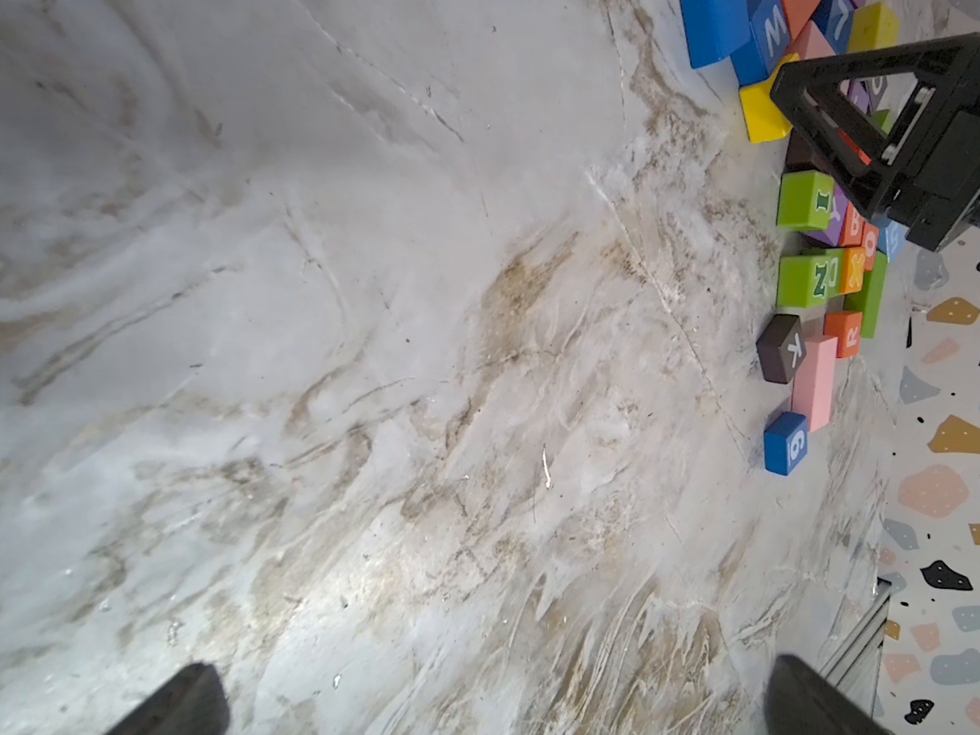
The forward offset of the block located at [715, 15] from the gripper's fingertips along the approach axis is 0.21m.
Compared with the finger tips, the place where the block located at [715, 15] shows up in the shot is higher.
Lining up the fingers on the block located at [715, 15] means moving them 0.09m to the right and 0.12m up.
